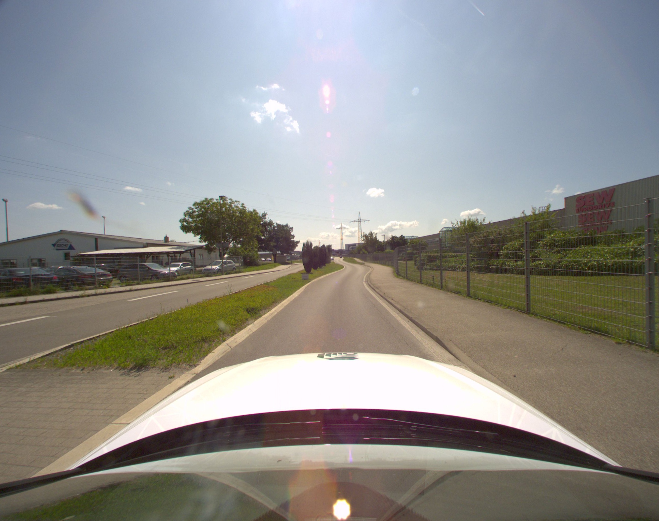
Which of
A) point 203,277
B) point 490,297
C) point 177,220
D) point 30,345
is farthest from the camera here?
point 177,220

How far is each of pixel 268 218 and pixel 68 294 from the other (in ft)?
159

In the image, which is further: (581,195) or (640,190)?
(581,195)

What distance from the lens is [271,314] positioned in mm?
6736

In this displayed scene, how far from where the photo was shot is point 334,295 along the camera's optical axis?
10.2 metres

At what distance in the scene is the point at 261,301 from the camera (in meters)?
8.39

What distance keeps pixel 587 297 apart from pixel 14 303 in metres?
20.4

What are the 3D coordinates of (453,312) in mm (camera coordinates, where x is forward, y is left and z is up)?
(5929, -2877, -1274)

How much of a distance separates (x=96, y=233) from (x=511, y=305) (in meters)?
53.4

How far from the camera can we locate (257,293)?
33.7 feet

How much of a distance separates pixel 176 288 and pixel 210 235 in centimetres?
2193

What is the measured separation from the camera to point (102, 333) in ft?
16.7

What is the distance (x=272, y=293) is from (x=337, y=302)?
9.39ft

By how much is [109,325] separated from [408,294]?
8768 millimetres

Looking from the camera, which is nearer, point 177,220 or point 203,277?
point 203,277

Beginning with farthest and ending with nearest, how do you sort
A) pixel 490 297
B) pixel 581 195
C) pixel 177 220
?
pixel 581 195
pixel 177 220
pixel 490 297

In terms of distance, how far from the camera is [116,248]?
33.2 m

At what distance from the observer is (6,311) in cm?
857

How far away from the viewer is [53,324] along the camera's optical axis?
6.31 m

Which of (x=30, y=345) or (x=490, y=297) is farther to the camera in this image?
(x=490, y=297)

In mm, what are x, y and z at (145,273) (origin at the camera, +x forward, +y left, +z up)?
(17773, 13567, -1004)

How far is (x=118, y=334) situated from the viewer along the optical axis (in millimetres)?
4932

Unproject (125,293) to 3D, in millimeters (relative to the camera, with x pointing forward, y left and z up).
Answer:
(13127, 11091, -1793)
